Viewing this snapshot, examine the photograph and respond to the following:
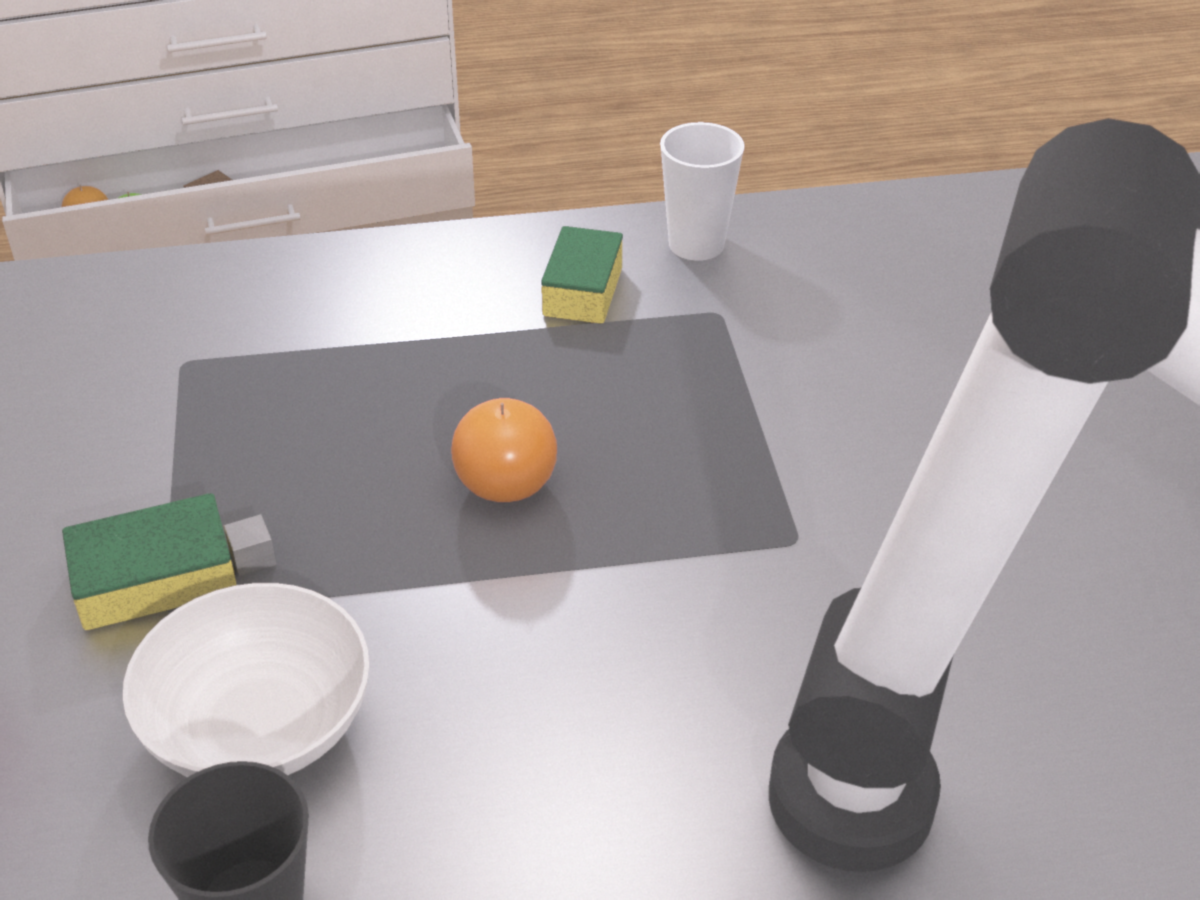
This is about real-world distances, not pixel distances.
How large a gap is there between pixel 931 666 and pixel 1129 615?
32.9 centimetres

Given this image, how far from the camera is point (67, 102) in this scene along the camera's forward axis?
2.256m

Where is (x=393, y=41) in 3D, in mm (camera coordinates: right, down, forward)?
(-313, -619, 2347)

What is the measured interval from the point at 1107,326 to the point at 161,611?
0.723 meters

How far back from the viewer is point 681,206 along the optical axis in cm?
138.9

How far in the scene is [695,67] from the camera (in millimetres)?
3022

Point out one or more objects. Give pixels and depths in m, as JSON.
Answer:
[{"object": "cup", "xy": [232, 834], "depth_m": 0.945}, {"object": "block", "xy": [250, 545], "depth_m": 1.123}]

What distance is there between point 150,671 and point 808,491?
1.665ft

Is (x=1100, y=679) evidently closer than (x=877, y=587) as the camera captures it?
No

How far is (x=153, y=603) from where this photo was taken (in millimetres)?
1103

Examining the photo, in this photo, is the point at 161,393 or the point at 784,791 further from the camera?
the point at 161,393

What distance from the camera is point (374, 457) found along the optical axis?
1.233 m

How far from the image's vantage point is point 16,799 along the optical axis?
0.997 meters

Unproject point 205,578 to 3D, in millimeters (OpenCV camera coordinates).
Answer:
(-281, 92, 1105)

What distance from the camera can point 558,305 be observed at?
1354mm

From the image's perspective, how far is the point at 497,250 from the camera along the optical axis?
1.441 metres

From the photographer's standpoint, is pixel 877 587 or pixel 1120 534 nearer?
pixel 877 587

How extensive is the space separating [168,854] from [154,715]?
0.464 feet
